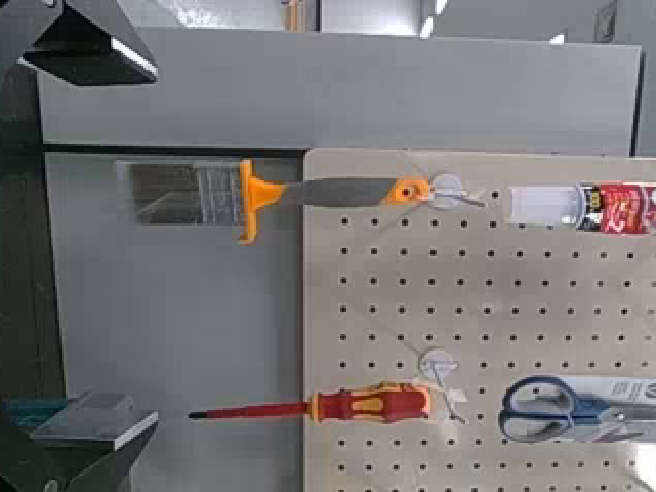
Judging by eye, point 447,78 is 43.1 centimetres from the camera.
Of point 210,173 and point 357,472, the one sitting further away is point 357,472.
Depth-wise, of point 288,462 and point 439,253, the nearer is point 439,253.
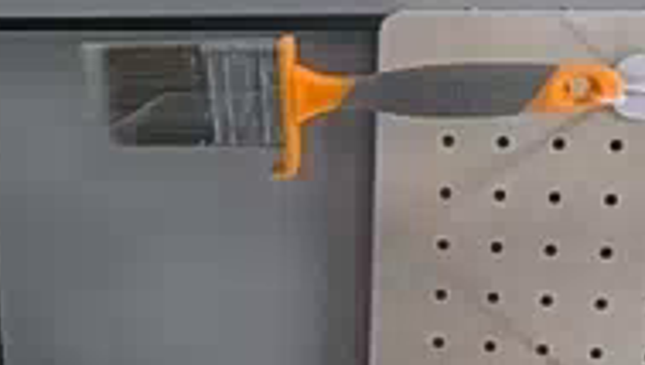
Judging by eye, point 325,59 is 43.3 centimetres from the camera.
Of point 615,22 and point 213,230, the one sitting further away is point 213,230.
